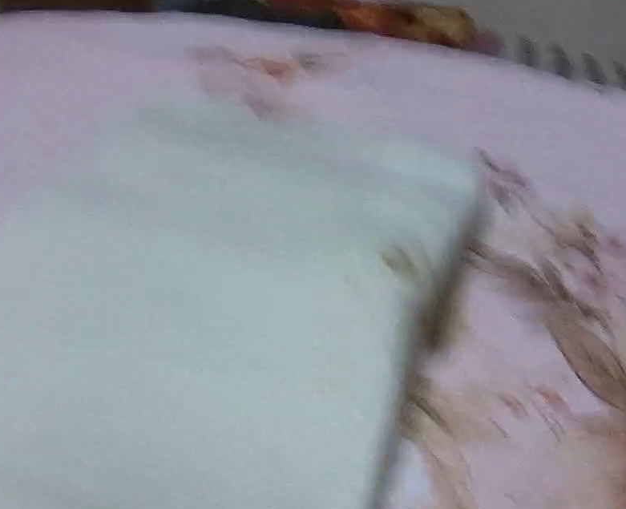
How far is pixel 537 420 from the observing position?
0.619 ft

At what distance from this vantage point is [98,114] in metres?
0.406

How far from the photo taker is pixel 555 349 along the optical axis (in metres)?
0.218

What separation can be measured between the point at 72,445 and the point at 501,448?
130 millimetres

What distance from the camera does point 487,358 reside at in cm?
21.2

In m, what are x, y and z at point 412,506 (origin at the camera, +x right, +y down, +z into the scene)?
(0.029, 0.071, 0.159)

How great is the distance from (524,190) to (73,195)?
0.238m

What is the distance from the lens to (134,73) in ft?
1.561

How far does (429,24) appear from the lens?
1.319 metres

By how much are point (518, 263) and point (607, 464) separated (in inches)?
4.42

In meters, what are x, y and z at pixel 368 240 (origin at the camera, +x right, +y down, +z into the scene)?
(0.019, -0.005, 0.205)

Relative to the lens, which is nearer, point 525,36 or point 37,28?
point 37,28

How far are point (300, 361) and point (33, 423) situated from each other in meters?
0.076

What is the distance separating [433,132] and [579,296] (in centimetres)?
17.1

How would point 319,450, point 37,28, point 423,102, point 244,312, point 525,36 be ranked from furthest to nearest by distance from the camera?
point 525,36
point 37,28
point 423,102
point 244,312
point 319,450

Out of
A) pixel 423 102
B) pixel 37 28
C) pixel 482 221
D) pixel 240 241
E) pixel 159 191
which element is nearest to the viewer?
pixel 240 241

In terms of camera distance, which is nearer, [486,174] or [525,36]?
[486,174]

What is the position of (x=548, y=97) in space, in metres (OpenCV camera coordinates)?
(0.199, -0.142, 0.476)

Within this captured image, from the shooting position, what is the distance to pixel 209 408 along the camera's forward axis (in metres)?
0.146

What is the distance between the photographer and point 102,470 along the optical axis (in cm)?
13.3

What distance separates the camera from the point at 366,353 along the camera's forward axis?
0.170 metres

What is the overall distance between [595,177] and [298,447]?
0.301 m
